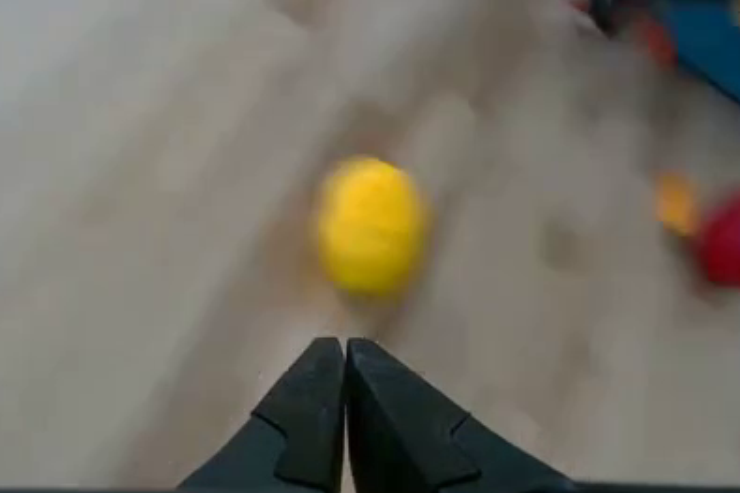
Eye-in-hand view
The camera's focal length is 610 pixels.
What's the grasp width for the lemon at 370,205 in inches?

1.9

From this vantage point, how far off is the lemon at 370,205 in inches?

10.7

